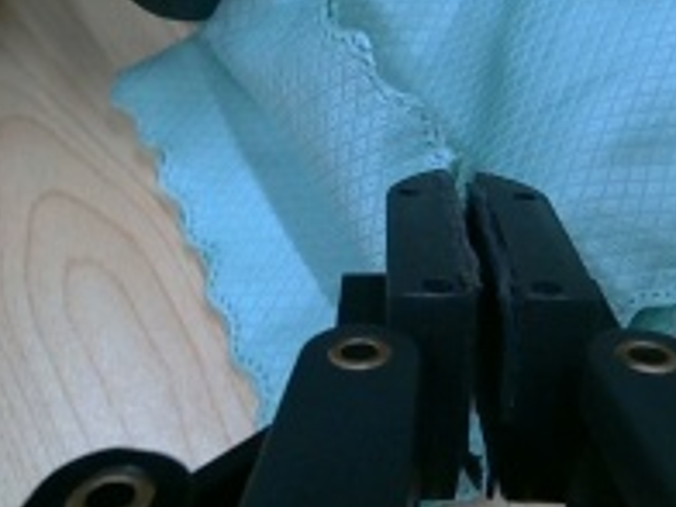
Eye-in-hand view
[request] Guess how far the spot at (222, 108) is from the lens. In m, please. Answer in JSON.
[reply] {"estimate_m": 0.17}
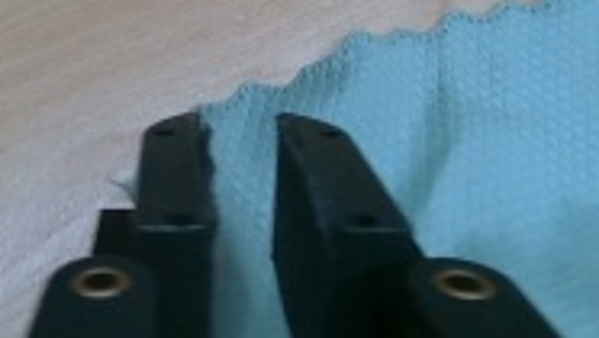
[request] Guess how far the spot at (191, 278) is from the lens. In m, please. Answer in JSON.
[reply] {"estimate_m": 0.08}
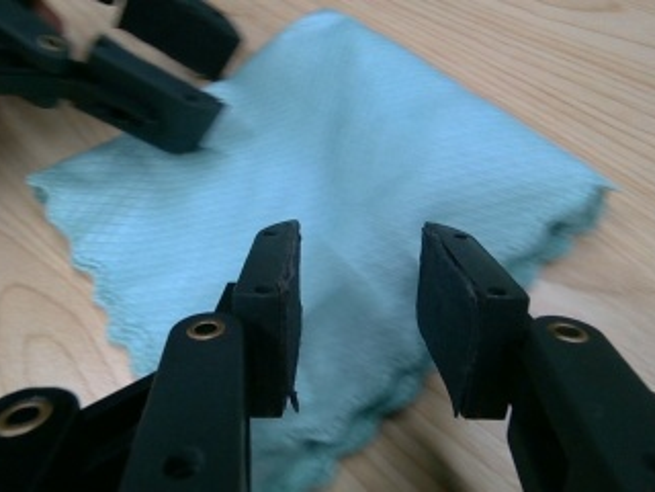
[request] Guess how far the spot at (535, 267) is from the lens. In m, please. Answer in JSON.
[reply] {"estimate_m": 0.11}
